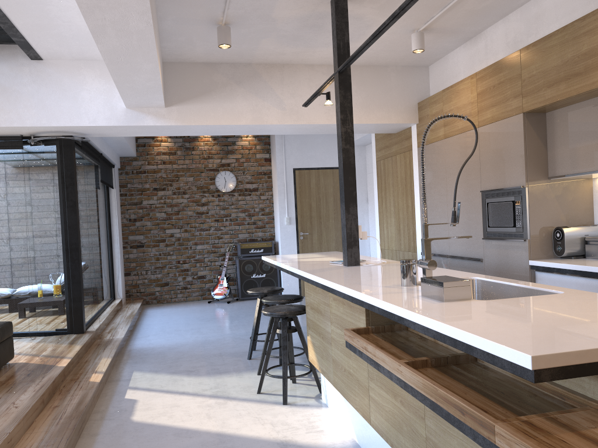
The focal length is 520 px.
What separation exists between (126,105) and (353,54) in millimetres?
2467

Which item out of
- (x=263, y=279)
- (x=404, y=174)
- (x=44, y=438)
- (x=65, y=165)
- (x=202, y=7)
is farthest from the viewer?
(x=263, y=279)

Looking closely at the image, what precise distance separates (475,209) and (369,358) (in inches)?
116

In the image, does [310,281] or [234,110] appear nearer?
[310,281]

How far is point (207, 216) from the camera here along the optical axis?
341 inches

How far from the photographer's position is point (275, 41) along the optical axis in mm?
4623

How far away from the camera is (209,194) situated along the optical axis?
8.69m

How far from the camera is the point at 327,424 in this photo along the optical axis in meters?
3.18

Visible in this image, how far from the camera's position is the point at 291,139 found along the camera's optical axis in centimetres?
851

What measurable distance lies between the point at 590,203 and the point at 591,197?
2.0 inches

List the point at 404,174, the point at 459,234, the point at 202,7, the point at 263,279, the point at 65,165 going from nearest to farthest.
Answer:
the point at 202,7
the point at 459,234
the point at 65,165
the point at 404,174
the point at 263,279

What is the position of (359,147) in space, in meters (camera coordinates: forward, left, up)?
(8.77, -1.02, 1.44)

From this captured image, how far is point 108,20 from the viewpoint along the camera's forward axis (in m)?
2.87

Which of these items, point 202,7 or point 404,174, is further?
point 404,174

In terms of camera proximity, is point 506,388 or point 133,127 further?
point 133,127

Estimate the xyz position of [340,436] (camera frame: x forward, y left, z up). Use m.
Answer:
(3.00, -0.24, -1.18)

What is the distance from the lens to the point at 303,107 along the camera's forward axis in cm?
534

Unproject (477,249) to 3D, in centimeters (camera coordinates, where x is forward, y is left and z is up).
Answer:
(463, -160, -16)

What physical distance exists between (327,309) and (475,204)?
223 cm

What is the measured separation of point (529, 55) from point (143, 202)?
6336mm

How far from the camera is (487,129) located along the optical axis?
4.38 m

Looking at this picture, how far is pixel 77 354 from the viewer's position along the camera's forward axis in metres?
4.57

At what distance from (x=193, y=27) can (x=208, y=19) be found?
0.69 ft
